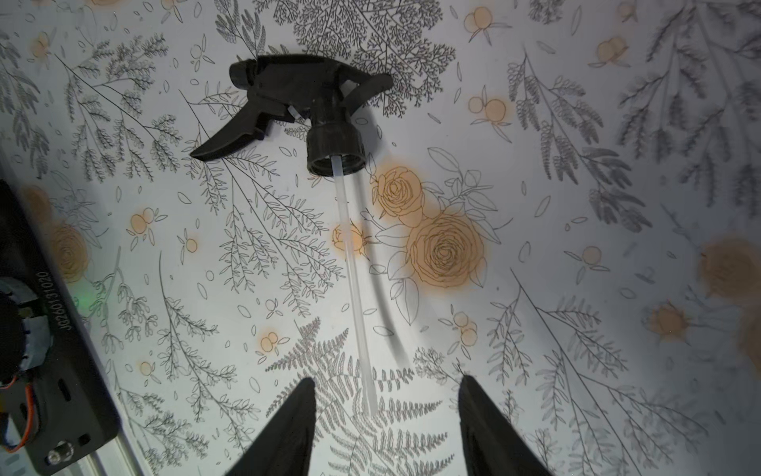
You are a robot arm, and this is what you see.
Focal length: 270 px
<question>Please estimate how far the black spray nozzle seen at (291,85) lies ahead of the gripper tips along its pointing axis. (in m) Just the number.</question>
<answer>0.102</answer>
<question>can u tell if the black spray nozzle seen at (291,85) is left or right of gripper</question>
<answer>left</answer>
